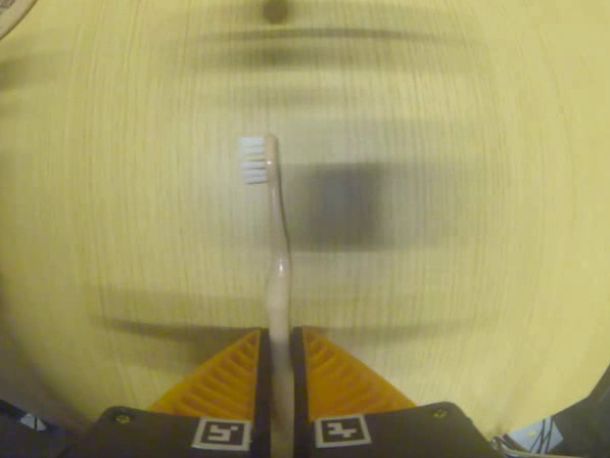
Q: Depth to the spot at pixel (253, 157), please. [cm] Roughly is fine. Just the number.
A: 14
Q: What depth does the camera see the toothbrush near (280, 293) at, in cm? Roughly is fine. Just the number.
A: 15
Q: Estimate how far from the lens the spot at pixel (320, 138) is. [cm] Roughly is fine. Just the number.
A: 14
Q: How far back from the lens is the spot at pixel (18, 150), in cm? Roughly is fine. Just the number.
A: 13
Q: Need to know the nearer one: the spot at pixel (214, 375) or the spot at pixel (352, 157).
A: spot at pixel (214, 375)
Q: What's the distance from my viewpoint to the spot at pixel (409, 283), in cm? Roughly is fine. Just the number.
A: 15
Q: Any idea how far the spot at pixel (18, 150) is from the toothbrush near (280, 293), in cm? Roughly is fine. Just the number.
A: 18
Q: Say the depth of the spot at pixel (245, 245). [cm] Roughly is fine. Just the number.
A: 15
